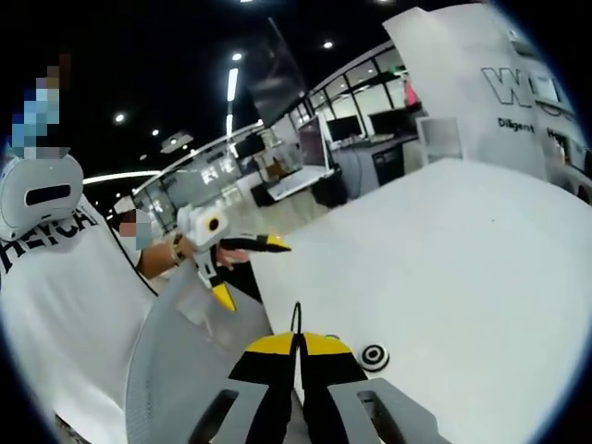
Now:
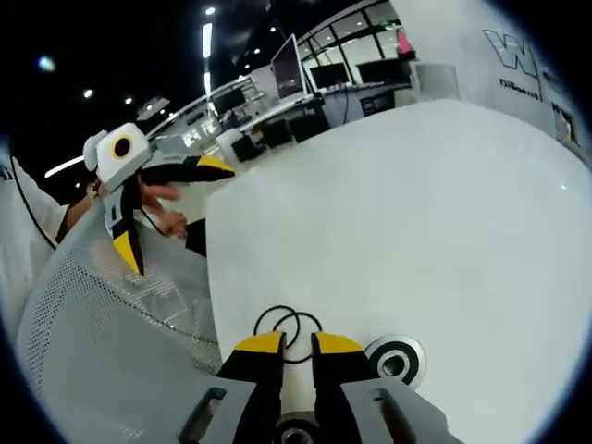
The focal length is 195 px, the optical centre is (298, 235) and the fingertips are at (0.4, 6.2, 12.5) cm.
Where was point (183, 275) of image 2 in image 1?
[252, 315]
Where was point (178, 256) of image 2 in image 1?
[247, 302]
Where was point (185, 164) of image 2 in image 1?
[258, 241]
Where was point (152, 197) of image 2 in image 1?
[224, 257]
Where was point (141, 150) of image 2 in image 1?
[224, 226]
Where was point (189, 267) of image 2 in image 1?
[254, 310]
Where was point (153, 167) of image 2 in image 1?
[232, 239]
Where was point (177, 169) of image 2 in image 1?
[251, 243]
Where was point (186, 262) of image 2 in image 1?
[252, 306]
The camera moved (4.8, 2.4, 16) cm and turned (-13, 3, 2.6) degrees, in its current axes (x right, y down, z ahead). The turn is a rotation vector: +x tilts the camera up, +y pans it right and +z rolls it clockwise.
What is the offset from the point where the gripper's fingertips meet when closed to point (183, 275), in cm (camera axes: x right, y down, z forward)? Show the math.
Match in image 1: (252, 315)
Lens distortion: too large to triangulate
Depth by eye ≈ 23.2 cm
Right of the camera ≈ -15.8 cm
Down from the camera ≈ 5.5 cm
From the fingertips = (right, down, depth) - fingertips = (-15.8, 5.5, 23.2) - (0.4, 6.2, 12.5) = (-16.2, -0.7, 10.7) cm
If I closed now, would that point be between the fingertips? no
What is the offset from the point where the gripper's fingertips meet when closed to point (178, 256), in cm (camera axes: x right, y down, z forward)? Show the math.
Match in image 1: (247, 302)
Lens distortion: too large to triangulate
Depth by eye ≈ 24.3 cm
Right of the camera ≈ -17.2 cm
Down from the camera ≈ 3.1 cm
From the fingertips = (right, down, depth) - fingertips = (-17.2, 3.1, 24.3) - (0.4, 6.2, 12.5) = (-17.6, -3.1, 11.8) cm
If I closed now, would that point be between the fingertips? no
